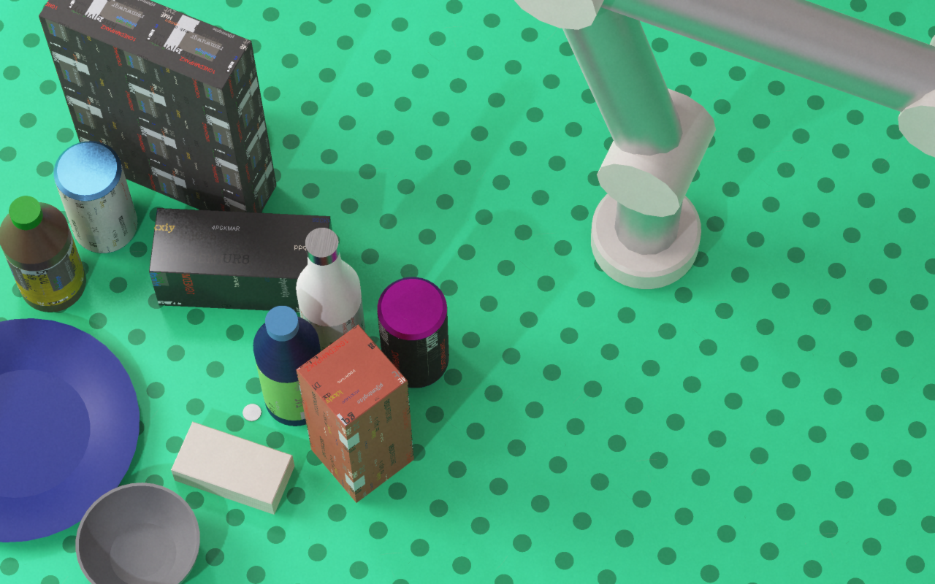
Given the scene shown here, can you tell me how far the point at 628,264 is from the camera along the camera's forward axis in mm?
2305

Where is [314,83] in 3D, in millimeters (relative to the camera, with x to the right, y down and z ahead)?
(-160, -218, 2438)

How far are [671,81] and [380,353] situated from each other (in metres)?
0.529

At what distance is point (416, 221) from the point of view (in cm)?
236.7

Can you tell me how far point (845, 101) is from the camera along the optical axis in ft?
7.951

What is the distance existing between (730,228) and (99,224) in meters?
0.632

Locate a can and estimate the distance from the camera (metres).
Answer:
(96, 196), 2.247 metres

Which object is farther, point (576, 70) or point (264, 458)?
point (576, 70)

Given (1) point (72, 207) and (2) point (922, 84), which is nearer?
(2) point (922, 84)

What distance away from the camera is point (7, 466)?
7.387ft

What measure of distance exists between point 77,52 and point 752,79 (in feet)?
2.333

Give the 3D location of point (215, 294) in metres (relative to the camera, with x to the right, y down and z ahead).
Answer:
(-0.248, 0.003, 2.297)

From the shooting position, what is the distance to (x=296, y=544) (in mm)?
2219

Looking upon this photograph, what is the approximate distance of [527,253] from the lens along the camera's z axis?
2.351m

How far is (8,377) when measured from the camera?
2.292m

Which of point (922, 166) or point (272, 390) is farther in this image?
point (922, 166)

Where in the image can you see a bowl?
[138, 536]

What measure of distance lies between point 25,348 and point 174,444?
181 mm

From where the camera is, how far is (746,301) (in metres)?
2.325
